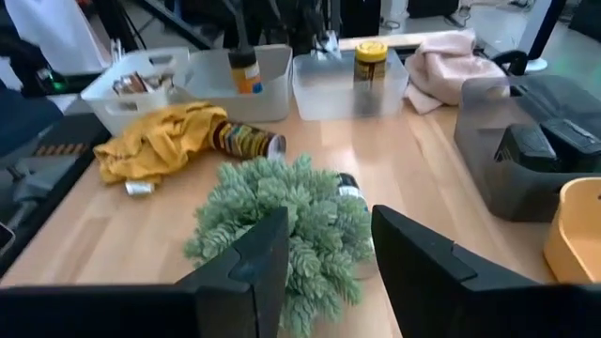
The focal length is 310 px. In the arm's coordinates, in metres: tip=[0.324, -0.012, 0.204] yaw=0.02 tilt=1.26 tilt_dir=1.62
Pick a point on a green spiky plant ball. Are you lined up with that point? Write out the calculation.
Green spiky plant ball: at (264, 184)
Where the gripper would land if lowered vertically: below the picture
Offset right in the picture ≈ -0.038 m
Offset up in the picture ≈ 0.082 m
Picture right, in the arm's axes = (cos(yaw), sin(yaw)) = (cos(0.02), sin(0.02)) = (1.000, 0.020)
Picture up, in the arm's axes = (-sin(yaw), cos(yaw)) = (-0.020, 1.000)
Move = offset right · picture right + offset up · picture up = -0.038 · (1.000, 0.020) + 0.082 · (-0.020, 1.000) = (-0.040, 0.081) m
New position = tip + move = (0.324, -0.012) + (-0.040, 0.081) = (0.284, 0.069) m
Distance to move = √((-0.040)² + 0.081²) = 0.090 m
Lined up (within 0.02 m)? 0.090 ≥ 0.02, so no
